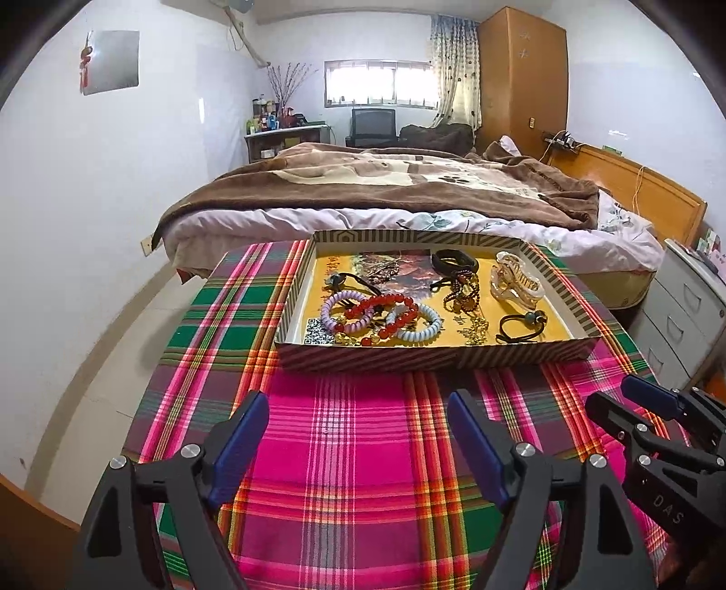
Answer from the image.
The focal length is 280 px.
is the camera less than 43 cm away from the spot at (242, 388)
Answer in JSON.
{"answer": true}

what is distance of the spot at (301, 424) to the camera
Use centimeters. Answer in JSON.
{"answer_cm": 19.9}

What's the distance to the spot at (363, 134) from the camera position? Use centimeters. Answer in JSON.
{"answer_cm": 230.0}

